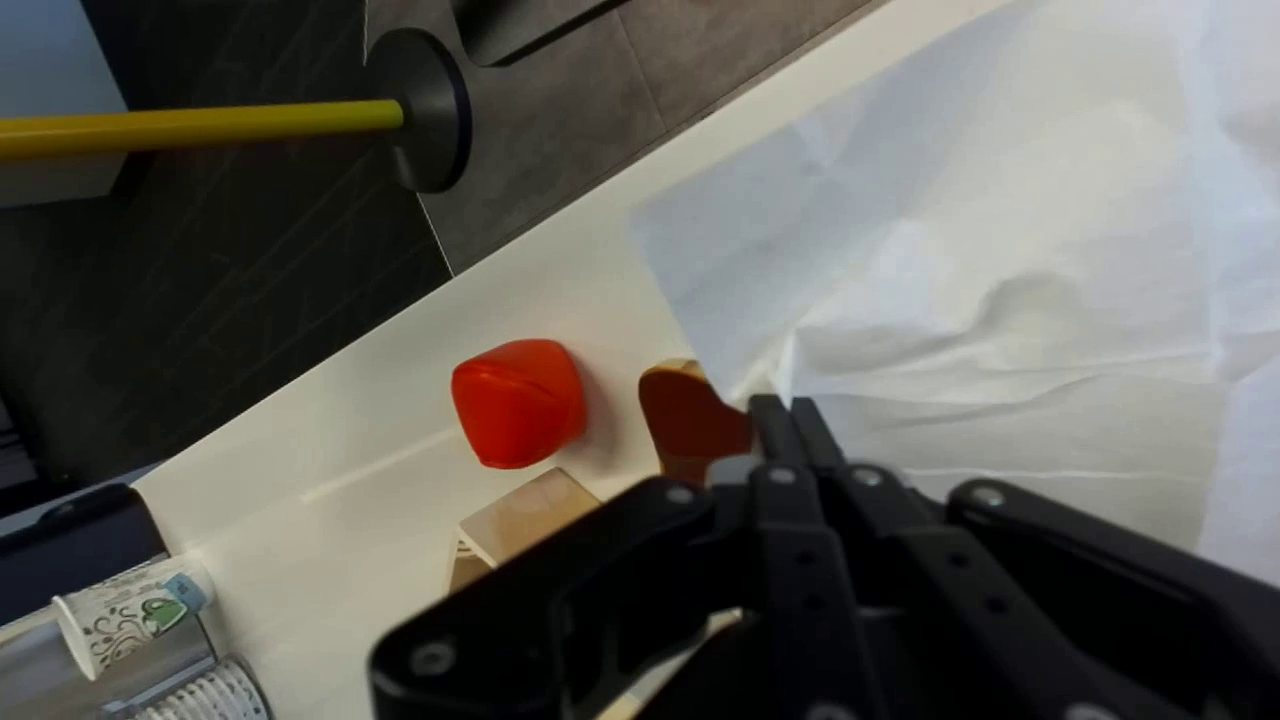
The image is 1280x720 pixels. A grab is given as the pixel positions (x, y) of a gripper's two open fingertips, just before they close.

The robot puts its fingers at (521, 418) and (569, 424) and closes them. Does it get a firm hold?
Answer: No

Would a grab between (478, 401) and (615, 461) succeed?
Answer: Yes

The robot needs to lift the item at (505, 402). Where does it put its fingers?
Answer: [[502, 319], [574, 470]]

